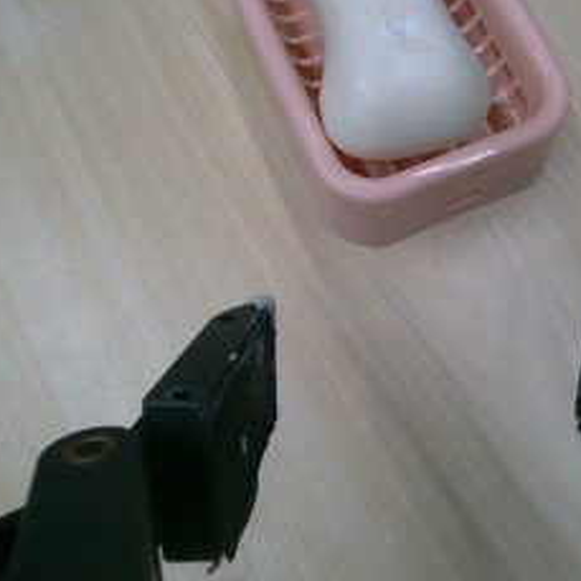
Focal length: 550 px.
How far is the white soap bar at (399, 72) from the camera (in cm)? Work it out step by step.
Real size ~ 4.6 cm
Edge pixels: (323, 80), (479, 65)
Size in the image = sqrt((479 - 323)**2 + (80 - 65)**2) = 157 px
Depth = focal length * real size / size in the image = 550 * 4.6 / 157 = 16.1 cm
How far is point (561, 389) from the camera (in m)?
0.179
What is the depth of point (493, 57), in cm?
19.1
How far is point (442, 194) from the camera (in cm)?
17.3
